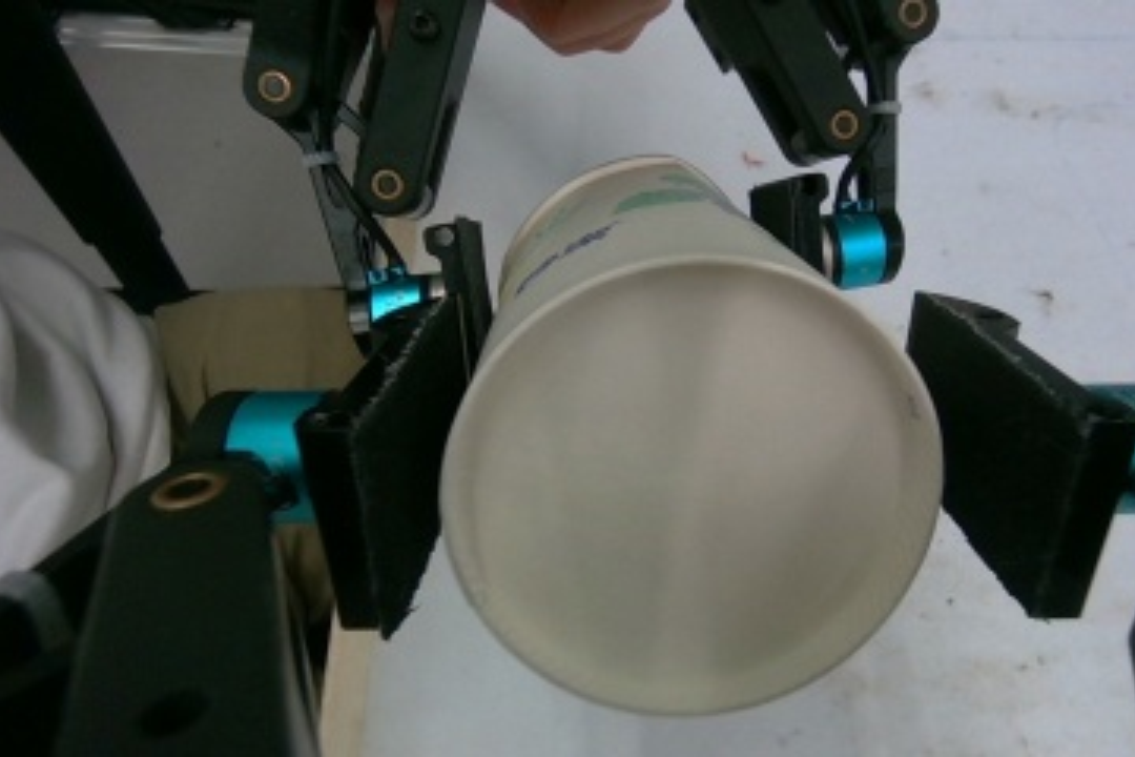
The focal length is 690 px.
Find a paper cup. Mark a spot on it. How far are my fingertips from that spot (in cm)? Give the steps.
Where the fingertips would meet: pixel (683, 417), depth ≈ 11.2 cm
Paper cup: pixel (692, 474), depth ≈ 7.7 cm
Forward = object depth − fingertip depth = 7.7 − 11.2 = -3.5 cm
Right of the fingertips ≈ -0.2 cm
Down from the fingertips ≈ 0.4 cm
Straight-line distance = √(forward² + right² + down²) = √((-3.5)² + (-0.2)² + 0.4²) = 3.5 cm
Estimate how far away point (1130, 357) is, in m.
0.270
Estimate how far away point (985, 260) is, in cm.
29.1
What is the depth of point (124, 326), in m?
0.333
